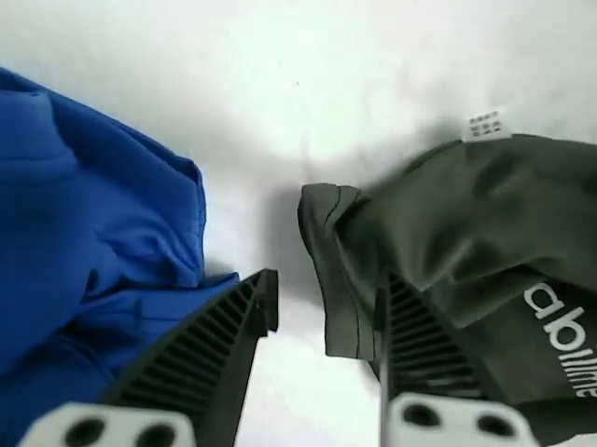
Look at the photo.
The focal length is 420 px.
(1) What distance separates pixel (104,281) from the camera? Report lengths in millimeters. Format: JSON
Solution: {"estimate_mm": 156}
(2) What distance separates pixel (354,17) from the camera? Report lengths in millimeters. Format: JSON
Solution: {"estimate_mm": 135}
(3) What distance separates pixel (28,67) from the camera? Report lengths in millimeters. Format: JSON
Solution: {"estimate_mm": 139}
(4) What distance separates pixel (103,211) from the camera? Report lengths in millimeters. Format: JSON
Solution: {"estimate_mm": 149}
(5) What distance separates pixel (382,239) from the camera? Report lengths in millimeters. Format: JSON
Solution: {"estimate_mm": 148}
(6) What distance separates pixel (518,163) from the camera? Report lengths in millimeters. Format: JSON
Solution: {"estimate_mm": 149}
